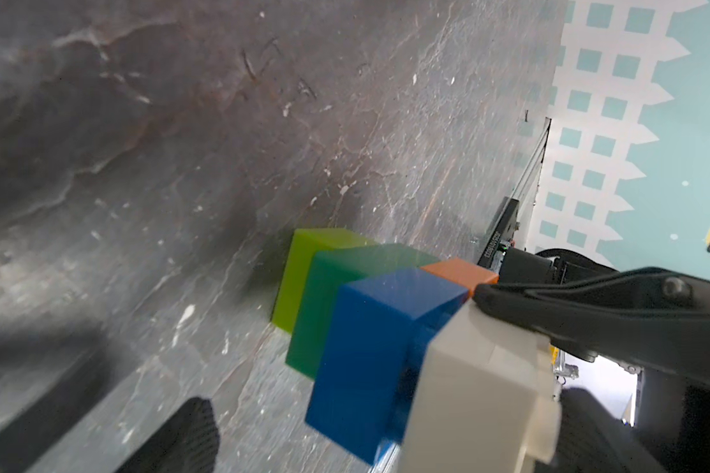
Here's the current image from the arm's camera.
in-plane offset from the tool axis to the lime green square brick at (313,239) ... left 2.2 cm, up 0.9 cm
the blue block separation from fingertips ... 2.3 cm
forward reach from the gripper tips to the lime green square brick at (313,239) ... 5.5 cm
